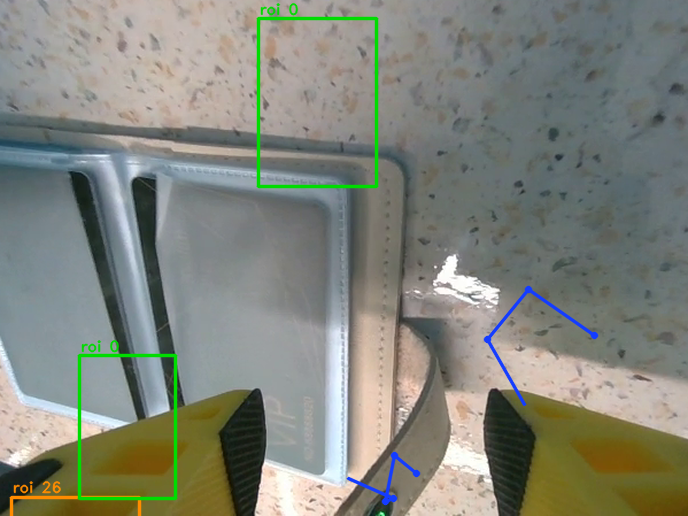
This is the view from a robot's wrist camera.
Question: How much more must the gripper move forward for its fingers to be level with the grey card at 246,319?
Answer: 0.039 metres.

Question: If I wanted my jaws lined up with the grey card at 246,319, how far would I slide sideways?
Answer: Left by 0.037 metres.

